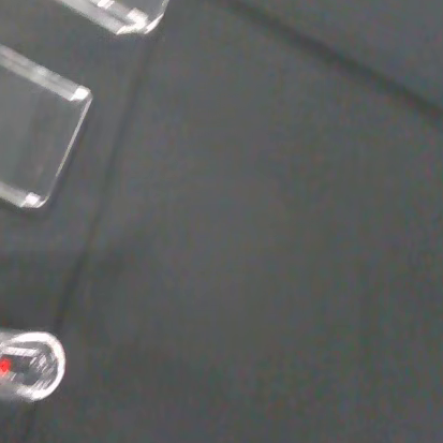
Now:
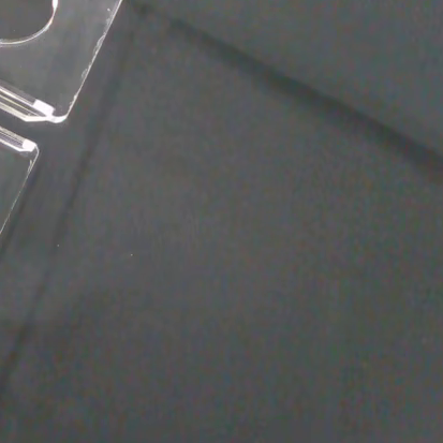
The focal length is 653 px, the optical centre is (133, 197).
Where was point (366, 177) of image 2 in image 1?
[380, 131]
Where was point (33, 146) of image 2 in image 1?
[86, 93]
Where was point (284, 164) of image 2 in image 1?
[307, 117]
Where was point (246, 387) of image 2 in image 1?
[276, 312]
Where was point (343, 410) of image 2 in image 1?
[362, 334]
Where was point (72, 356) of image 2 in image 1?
[124, 280]
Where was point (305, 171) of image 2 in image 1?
[325, 124]
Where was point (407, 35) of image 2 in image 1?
[415, 3]
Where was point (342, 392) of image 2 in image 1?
[361, 319]
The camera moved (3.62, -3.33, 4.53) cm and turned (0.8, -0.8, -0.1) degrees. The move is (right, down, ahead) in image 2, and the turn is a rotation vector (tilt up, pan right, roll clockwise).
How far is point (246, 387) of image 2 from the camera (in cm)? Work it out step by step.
In image 1: (276, 312)
Lens distortion: small
Corrected for the turn = (276, 312) rotated by (-0.8, 0.8, 0.1) degrees = (286, 322)
Disparity in y = 322 − 387 = -65 px
Pixels from centre = 322 − 197 = 125 px
Depth = (focal length × move down − pixels from centre × move ahead) / disparity = (653 × (-3.33) − 125 × 4.53) / (-65) = (-2174.49 − 566.25) / (-65) = -2740.74 / (-65) = 42.2 cm
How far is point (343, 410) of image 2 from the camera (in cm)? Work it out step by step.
In image 1: (362, 334)
Lens distortion: small
Corrected for the turn = (362, 334) rotated by (-0.8, 0.8, 0.1) degrees = (373, 345)
Disparity in y = 345 − 410 = -65 px
Pixels from centre = 345 − 197 = 148 px
Depth = (focal length × move down − pixels from centre × move ahead) / disparity = (653 × (-3.33) − 148 × 4.53) / (-65) = (-2174.49 − 670.44) / (-65) = -2844.93 / (-65) = 43.8 cm
